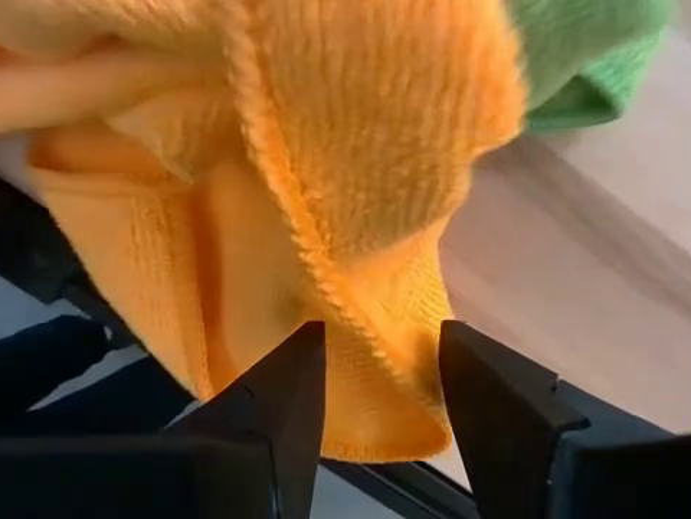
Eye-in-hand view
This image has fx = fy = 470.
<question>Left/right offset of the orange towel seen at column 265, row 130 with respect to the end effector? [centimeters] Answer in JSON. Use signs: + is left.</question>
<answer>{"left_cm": 2.1}</answer>
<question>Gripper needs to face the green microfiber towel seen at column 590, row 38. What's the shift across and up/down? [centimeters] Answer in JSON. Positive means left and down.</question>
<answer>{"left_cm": -2.4, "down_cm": -6.2}</answer>
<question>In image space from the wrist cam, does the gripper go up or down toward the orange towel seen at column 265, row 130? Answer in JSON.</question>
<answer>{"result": "up"}</answer>
